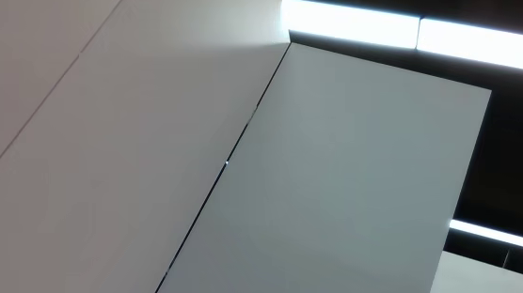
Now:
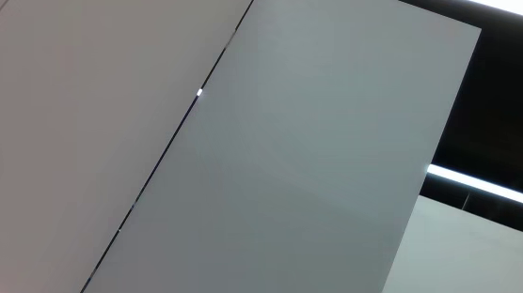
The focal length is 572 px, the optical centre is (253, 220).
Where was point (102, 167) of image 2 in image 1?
[134, 241]
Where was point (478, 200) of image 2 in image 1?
[519, 257]
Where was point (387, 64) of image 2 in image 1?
[401, 129]
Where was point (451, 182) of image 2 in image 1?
[488, 240]
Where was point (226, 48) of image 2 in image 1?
[247, 124]
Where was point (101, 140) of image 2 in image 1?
[132, 216]
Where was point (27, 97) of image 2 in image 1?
[65, 180]
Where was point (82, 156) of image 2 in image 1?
[115, 231]
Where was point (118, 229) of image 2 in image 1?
out of view
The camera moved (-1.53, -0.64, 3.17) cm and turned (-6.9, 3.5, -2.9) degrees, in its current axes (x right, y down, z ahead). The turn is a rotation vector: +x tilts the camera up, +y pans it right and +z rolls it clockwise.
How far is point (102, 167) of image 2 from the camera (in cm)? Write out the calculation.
Same point in image 1: (134, 241)
Lens distortion: small
Corrected for the turn = (134, 241) rotated by (6.9, -3.5, 2.9) degrees = (97, 165)
Disparity in x = 97 - 102 = -5 px, too small to triangulate
Depth ≈ 77.7 cm
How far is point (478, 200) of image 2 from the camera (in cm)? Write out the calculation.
Same point in image 1: (519, 257)
Lens distortion: small
Corrected for the turn = (519, 257) rotated by (6.9, -3.5, 2.9) degrees = (477, 200)
Disparity in x = 477 - 478 = -1 px, too small to triangulate
Depth ≈ 452.0 cm
